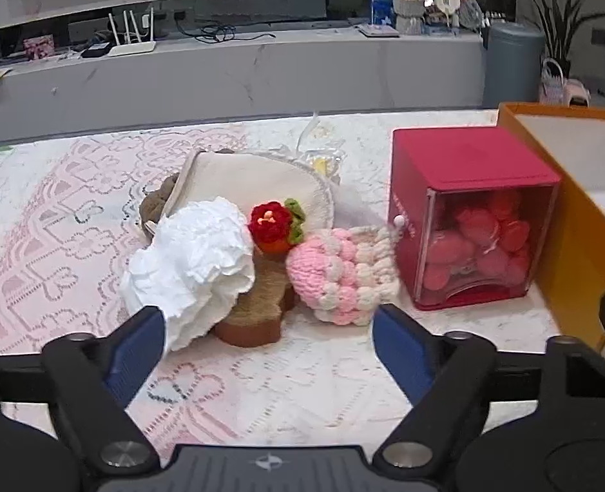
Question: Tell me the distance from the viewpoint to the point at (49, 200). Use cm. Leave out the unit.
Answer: 58.9

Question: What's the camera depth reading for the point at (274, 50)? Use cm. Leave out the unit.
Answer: 184.3

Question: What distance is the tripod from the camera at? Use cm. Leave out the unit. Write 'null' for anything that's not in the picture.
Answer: null

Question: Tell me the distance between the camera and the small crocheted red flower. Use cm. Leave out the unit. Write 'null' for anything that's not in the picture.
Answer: 39.6

